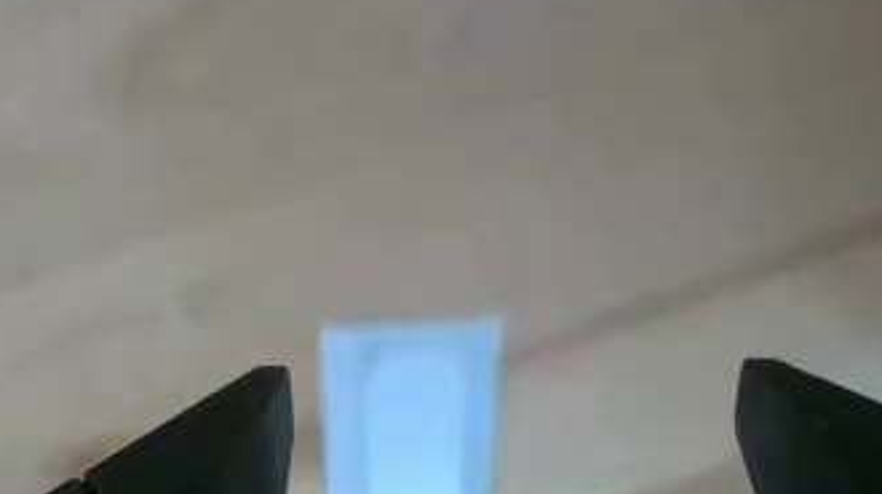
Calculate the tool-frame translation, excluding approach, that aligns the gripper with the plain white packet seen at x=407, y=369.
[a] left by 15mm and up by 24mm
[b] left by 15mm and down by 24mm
b
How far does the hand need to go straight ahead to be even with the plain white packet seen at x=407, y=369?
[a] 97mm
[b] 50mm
b
